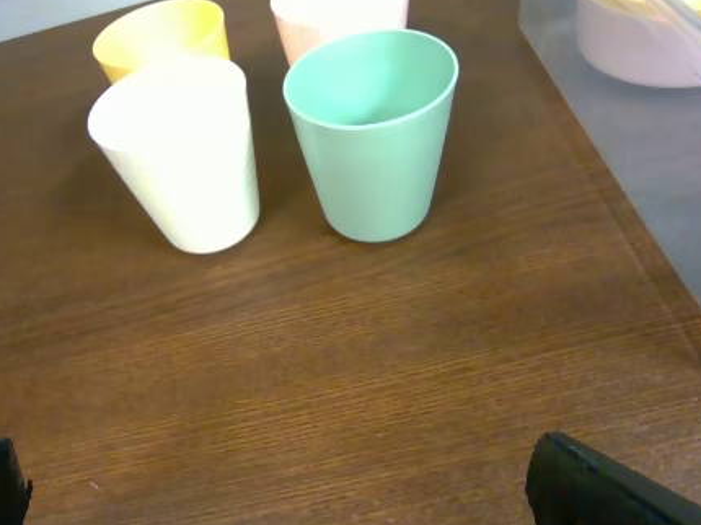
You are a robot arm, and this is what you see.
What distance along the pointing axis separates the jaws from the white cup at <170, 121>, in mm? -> 218 millimeters
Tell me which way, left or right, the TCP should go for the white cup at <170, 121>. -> Left
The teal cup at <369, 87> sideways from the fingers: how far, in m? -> Right: 0.045 meters
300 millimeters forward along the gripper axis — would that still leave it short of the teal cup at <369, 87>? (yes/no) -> No
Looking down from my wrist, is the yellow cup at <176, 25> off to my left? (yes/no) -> Yes
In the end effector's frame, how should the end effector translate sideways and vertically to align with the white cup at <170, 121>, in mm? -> Left: 60 millimeters and up: 23 millimeters
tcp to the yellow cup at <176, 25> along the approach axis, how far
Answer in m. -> 0.291 meters
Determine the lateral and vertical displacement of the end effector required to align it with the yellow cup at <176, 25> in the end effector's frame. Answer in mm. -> Left: 66 millimeters and up: 69 millimeters
